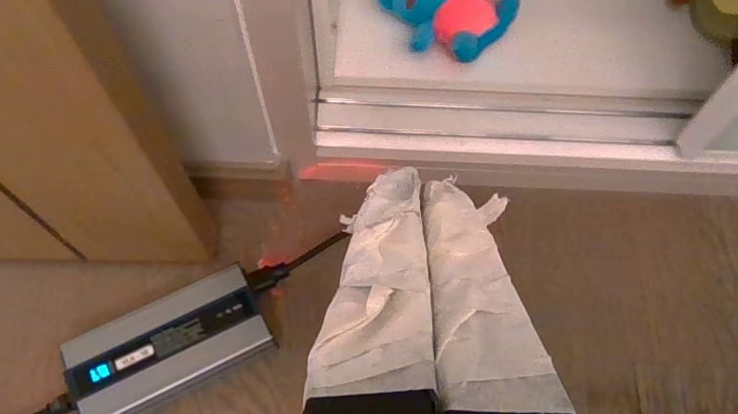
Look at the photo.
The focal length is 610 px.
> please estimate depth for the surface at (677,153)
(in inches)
30.6 inches
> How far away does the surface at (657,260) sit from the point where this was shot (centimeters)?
78.6 centimeters
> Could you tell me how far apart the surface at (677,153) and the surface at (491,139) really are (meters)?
0.237 meters
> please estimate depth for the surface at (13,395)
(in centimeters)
69.5 centimeters
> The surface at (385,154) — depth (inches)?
30.7 inches
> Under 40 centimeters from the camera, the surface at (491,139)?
no
